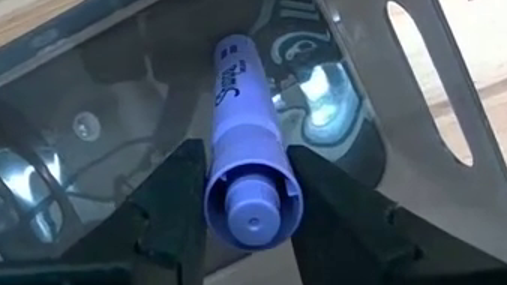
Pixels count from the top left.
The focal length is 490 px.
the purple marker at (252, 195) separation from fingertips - 3.0 cm.
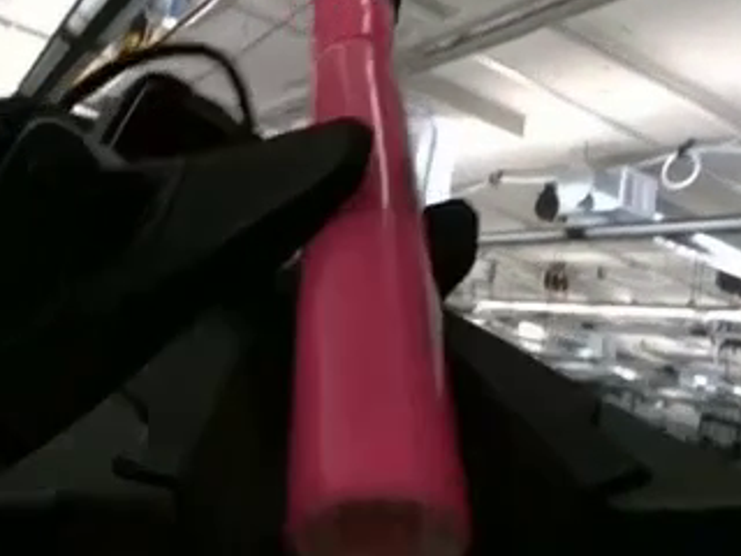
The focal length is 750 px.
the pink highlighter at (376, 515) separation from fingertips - 4.2 cm.
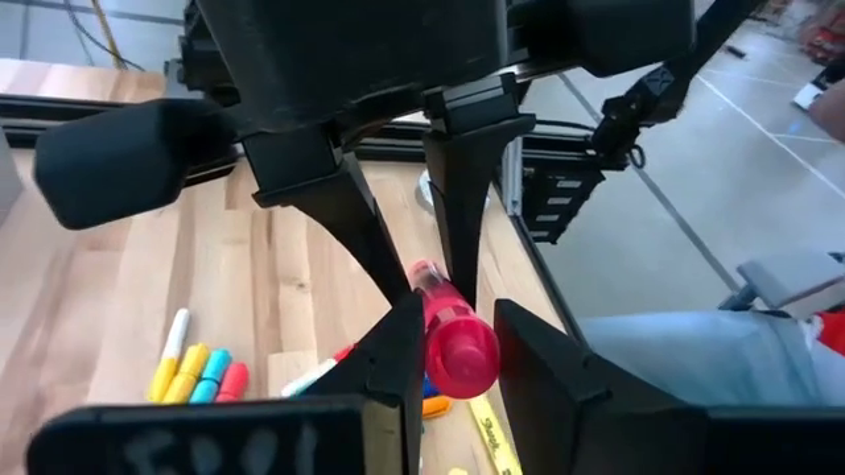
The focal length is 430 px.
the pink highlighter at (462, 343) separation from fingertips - 1.5 cm.
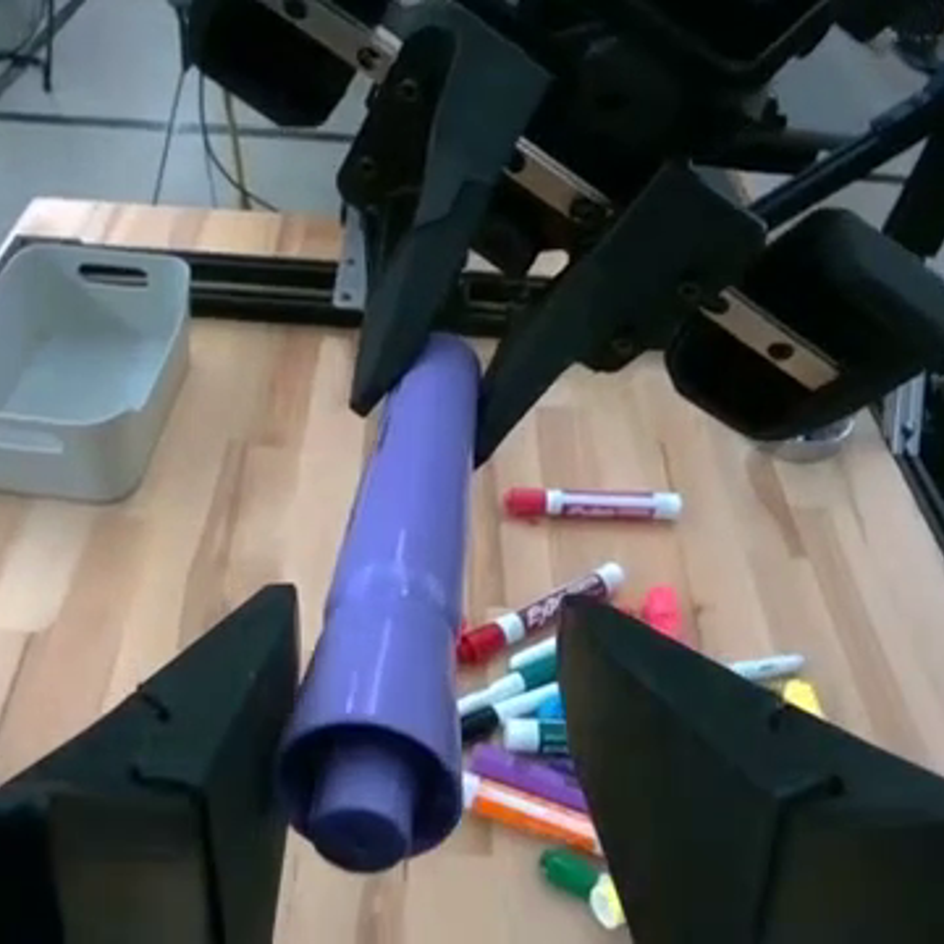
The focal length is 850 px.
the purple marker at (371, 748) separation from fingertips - 3.4 cm.
